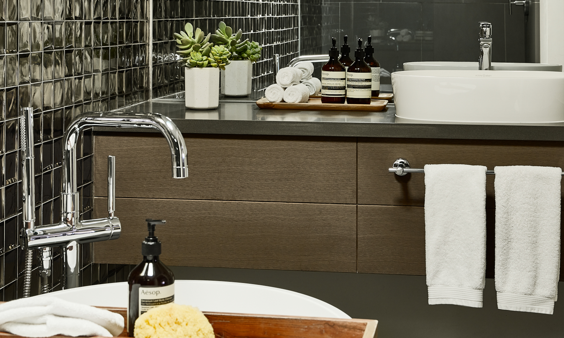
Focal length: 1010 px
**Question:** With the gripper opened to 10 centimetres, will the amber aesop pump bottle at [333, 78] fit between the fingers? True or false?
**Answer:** True.

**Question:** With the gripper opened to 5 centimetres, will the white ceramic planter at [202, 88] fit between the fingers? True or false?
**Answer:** False.

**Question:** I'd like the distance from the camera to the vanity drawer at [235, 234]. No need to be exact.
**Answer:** The depth is 2.96 metres.

